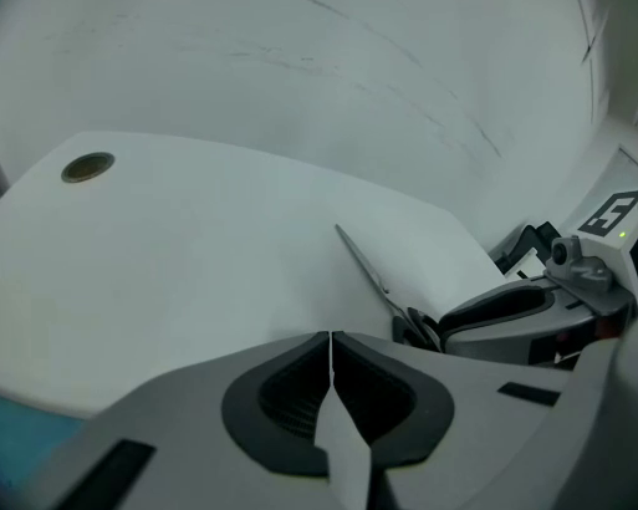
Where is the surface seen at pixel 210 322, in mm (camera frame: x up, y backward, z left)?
(-43, -106, 67)

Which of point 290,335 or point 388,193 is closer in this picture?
point 290,335

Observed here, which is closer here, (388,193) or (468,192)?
(388,193)

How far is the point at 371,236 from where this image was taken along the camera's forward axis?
237 millimetres

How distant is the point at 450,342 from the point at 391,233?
0.18 metres

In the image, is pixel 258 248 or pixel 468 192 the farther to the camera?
pixel 468 192

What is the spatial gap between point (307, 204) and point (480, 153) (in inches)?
34.07

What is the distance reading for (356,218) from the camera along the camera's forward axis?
9.95 inches

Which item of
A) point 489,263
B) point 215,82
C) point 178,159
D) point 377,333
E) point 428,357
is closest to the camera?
point 428,357

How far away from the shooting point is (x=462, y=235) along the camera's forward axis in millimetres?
424

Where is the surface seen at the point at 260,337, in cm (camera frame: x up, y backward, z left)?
(-5.3, -11.3, 3.7)

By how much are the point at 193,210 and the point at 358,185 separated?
28.4 centimetres

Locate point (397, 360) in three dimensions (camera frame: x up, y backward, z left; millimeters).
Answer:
(-47, -75, -34)

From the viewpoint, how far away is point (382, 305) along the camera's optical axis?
0.552 feet

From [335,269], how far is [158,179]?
8.26 inches

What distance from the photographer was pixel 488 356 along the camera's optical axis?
8.5 centimetres

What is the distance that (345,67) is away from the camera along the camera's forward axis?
31.8 centimetres

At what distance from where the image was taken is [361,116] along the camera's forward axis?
1.380ft

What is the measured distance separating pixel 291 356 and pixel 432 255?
27.6 cm

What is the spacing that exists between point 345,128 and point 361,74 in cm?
14.8

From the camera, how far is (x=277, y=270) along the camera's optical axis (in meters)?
0.15

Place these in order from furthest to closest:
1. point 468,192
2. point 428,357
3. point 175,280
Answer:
point 468,192 > point 175,280 > point 428,357

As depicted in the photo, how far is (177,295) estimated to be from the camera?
107 mm
